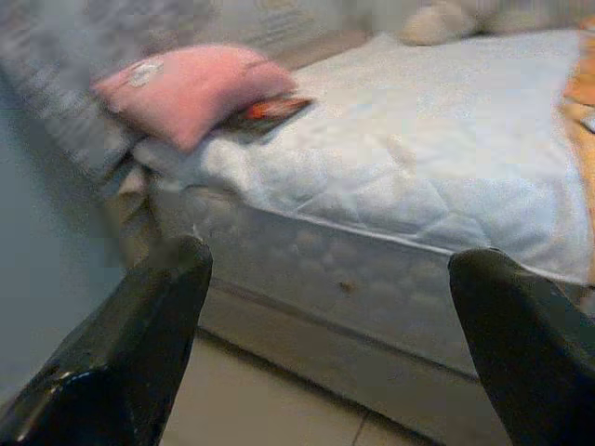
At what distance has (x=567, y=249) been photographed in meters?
0.415

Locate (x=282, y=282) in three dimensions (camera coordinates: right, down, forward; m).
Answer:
(-0.038, 0.114, 0.731)

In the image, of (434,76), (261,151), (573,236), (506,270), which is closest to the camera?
(506,270)

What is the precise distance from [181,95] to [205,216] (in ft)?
0.809

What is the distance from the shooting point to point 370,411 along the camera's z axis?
83.8cm

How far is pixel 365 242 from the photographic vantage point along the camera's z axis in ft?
1.814

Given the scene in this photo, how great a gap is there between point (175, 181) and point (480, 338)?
0.786 meters

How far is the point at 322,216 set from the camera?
599 millimetres

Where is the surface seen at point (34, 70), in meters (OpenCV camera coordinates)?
(-0.511, -0.296, 0.719)

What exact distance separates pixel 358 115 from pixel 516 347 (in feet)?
2.279

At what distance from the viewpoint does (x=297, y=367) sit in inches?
34.02

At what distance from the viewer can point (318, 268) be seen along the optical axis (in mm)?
642

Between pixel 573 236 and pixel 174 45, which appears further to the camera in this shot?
pixel 174 45

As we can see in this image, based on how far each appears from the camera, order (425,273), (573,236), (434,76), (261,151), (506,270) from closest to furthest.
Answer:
(506,270) < (573,236) < (425,273) < (261,151) < (434,76)

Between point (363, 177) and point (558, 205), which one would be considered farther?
point (363, 177)

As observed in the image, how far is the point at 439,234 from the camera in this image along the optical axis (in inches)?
18.84

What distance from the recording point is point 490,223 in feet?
1.483

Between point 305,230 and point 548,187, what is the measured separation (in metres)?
0.341

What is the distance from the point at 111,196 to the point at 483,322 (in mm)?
908

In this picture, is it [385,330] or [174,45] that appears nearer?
[385,330]

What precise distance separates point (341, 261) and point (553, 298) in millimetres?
532

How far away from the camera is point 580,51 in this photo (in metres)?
0.931

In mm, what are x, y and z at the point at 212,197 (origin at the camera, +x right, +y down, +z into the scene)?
(-178, -53, 756)
